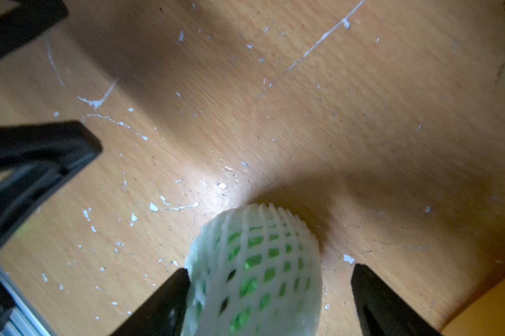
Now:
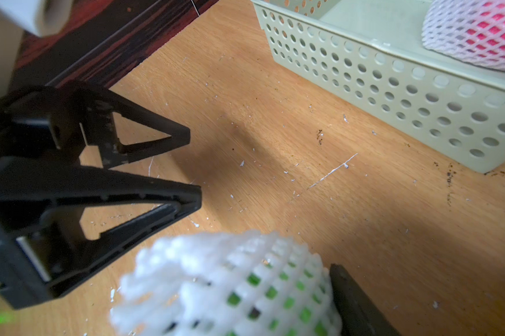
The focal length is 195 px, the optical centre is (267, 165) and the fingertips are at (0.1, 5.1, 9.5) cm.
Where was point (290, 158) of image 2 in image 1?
[255, 19]
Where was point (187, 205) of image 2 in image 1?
[67, 156]
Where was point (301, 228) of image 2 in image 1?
[277, 132]
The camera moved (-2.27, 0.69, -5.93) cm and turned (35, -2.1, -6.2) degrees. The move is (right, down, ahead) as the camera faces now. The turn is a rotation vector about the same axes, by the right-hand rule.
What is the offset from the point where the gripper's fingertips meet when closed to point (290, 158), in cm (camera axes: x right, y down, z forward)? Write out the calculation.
Match in image 1: (255, 19)
Lens distortion: small
With the camera's turn undone = (255, 19) rotated by (-35, 2.1, 6.2) degrees = (271, 159)
Shift in x = 271 - 290 = -19 px
Pixels from centre = 271 - 267 = 4 px
Depth = (focal length · move right - pixels from centre · move ahead) / shift = (195 · (-2.27) - 4 · (-5.93)) / (-19) = (-442.65 - (-23.72)) / (-19) = -418.93 / (-19) = 22.0 cm
Right of the camera = (x - centre x) · depth / focal length = (290 - 267) · 22.0 / 195 = 2.6 cm
Down from the camera = (y - centre y) · depth / focal length = (158 - 165) · 22.0 / 195 = -0.8 cm
From the fingertips = (right, down, depth) - fingertips = (2.6, -0.8, 22.0) - (0.1, 5.1, 9.5) = (2.5, -5.9, 12.5) cm
Between the fingers? no
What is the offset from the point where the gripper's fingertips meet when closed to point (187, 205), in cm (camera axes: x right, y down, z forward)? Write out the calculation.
Match in image 1: (67, 156)
Lens distortion: small
With the camera's turn undone = (67, 156) rotated by (-35, 2.1, 6.2) degrees = (51, 260)
Shift in x = 51 - 187 = -136 px
Pixels from centre = 51 - 267 = -216 px
Depth = (focal length · move right - pixels from centre · move ahead) / shift = (195 · (-2.27) - (-216) · (-5.93)) / (-136) = (-442.65 - 1280.88) / (-136) = -1723.53 / (-136) = 12.7 cm
Right of the camera ≈ -5.2 cm
Down from the camera ≈ 2.4 cm
From the fingertips = (right, down, depth) - fingertips = (-5.2, 2.4, 12.7) - (0.1, 5.1, 9.5) = (-5.3, -2.7, 3.2) cm
Between the fingers? no
